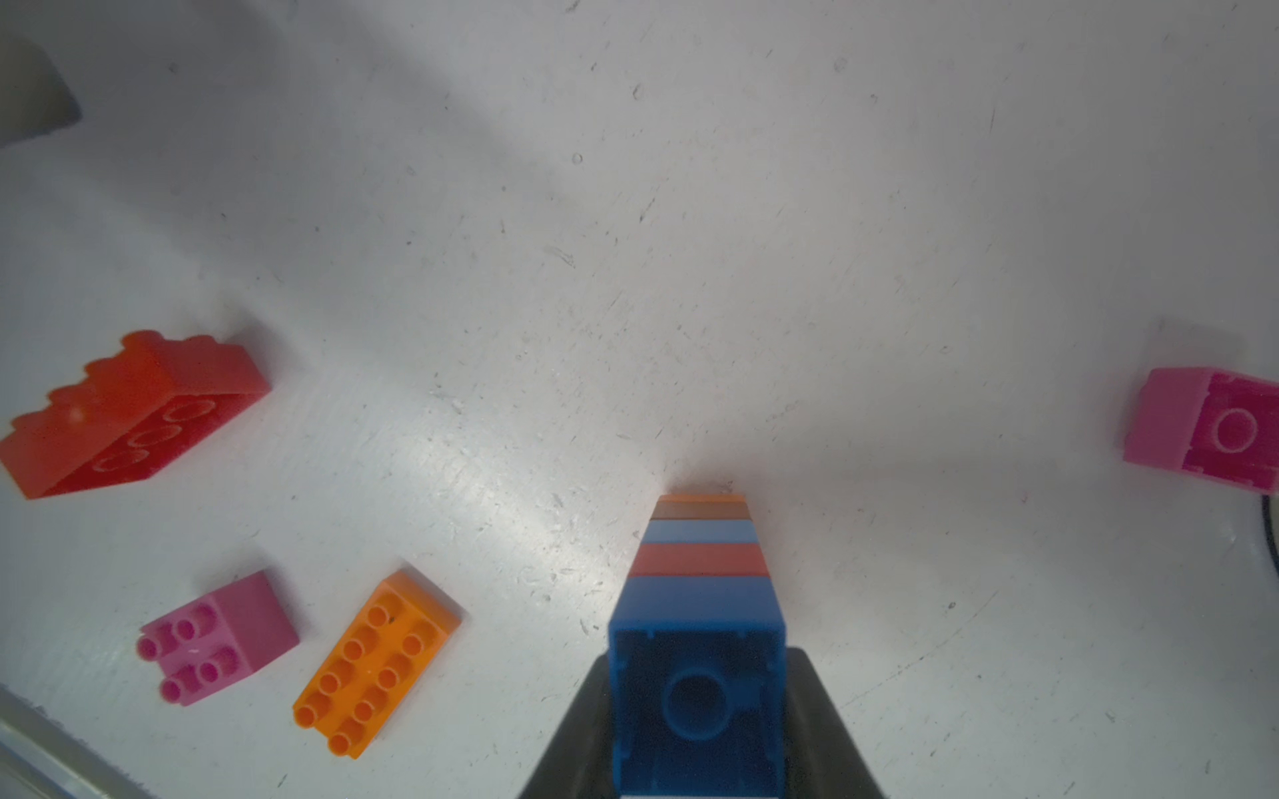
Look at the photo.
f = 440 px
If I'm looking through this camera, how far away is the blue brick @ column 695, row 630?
Approximately 78 mm.
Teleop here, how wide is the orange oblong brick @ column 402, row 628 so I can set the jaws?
Approximately 29 mm.
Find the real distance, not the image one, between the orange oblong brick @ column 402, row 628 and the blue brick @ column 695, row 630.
Approximately 133 mm.
